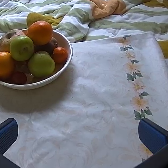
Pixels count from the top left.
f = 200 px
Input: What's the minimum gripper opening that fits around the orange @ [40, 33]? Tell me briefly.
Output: For the orange @ [40, 33], the width is 4.9 centimetres.
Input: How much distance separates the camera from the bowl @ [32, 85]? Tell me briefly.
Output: From where the picture was taken, the bowl @ [32, 85] is about 35.2 centimetres away.
